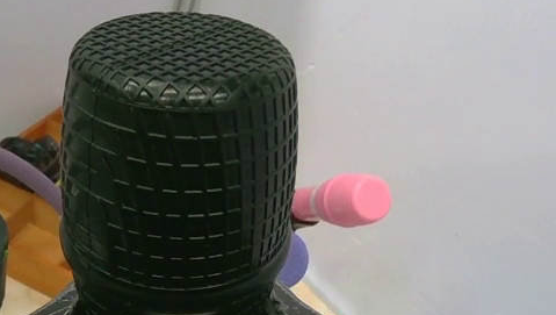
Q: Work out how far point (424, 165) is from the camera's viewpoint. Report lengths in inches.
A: 26.1
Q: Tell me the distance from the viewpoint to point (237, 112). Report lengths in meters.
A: 0.075
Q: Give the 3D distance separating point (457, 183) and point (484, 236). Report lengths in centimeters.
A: 6.9
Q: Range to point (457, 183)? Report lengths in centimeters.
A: 63.9
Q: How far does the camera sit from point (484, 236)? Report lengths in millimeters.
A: 628
